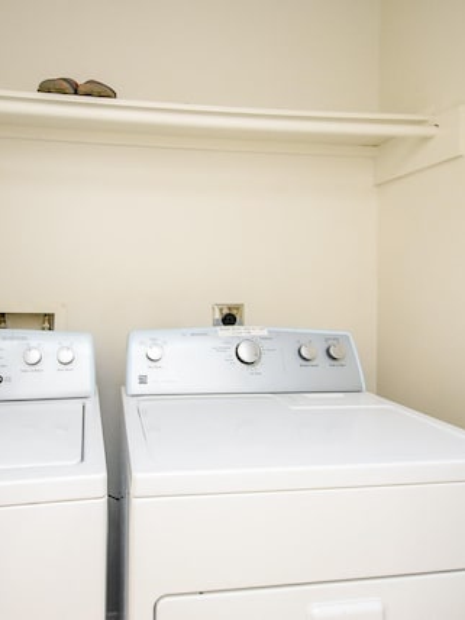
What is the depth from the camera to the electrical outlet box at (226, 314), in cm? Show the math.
Edges: (212, 314), (244, 314)
True span parallel to the image plane ≈ 10.7 cm
Apparent span = 244 - 212 = 32 px
Focal length ≈ 450 px
Distance = focal length × true span / apparent span = 450 × 10.7 / 32 = 150.5 cm
